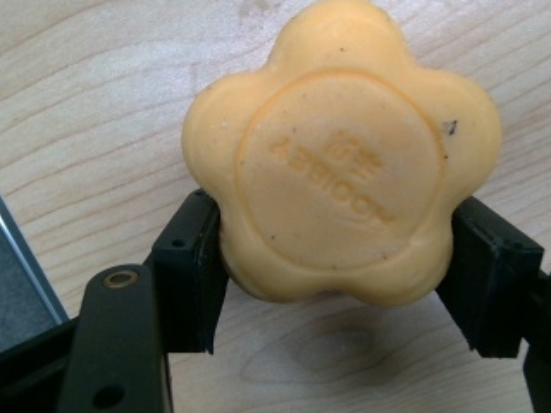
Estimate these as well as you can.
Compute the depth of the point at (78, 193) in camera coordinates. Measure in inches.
4.5 in.
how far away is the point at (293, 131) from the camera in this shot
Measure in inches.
2.7 in.
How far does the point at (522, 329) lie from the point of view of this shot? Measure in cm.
7.2 cm.
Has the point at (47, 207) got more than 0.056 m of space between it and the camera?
Yes.
